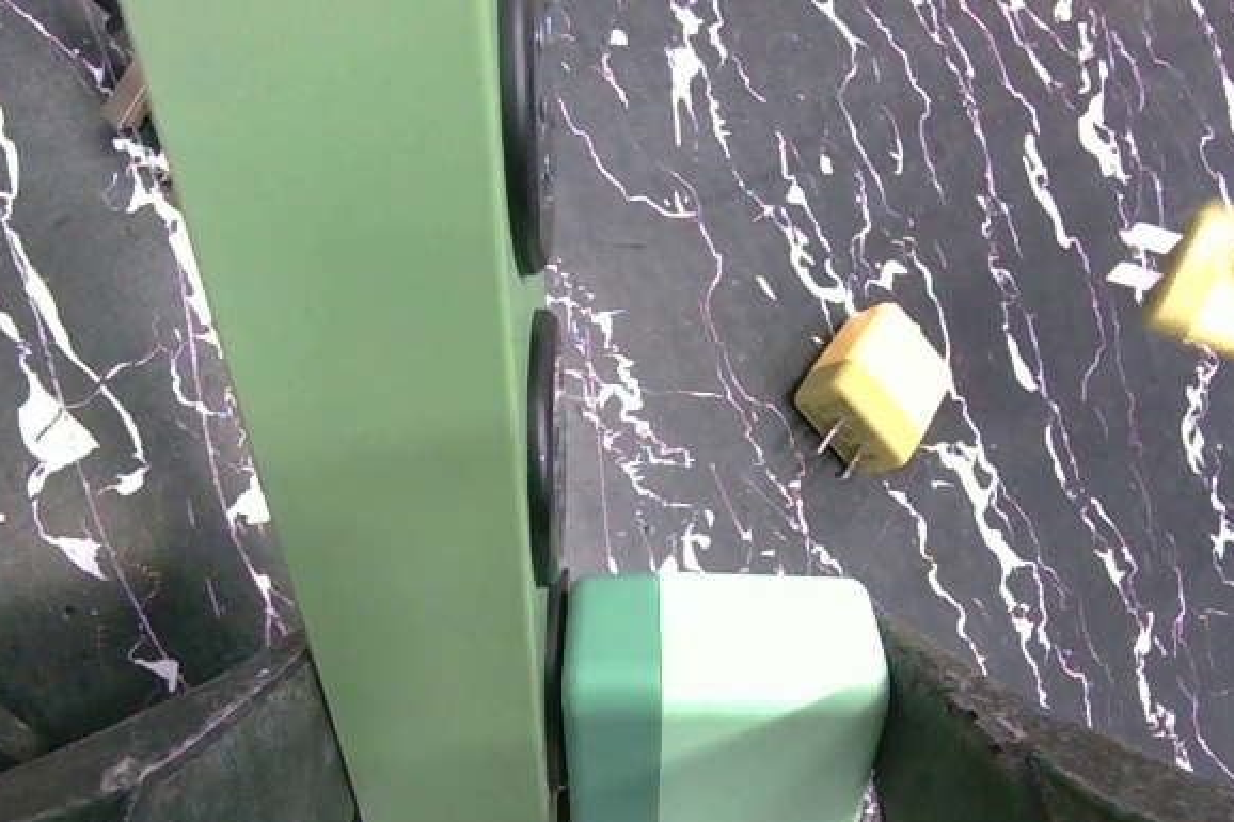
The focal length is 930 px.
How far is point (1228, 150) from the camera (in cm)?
48.1
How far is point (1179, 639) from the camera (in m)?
0.428
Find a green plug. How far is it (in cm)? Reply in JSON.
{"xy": [724, 709], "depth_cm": 12.3}
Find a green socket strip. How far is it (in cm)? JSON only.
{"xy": [361, 428], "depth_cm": 9.2}
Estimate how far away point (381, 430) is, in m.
0.092
